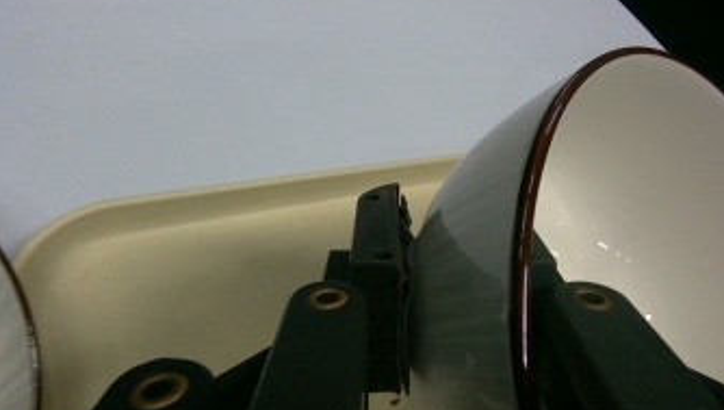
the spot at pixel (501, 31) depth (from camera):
37.3 cm
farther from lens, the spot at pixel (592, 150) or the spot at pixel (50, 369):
the spot at pixel (592, 150)
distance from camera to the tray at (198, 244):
17.4 cm
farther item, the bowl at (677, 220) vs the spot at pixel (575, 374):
the bowl at (677, 220)
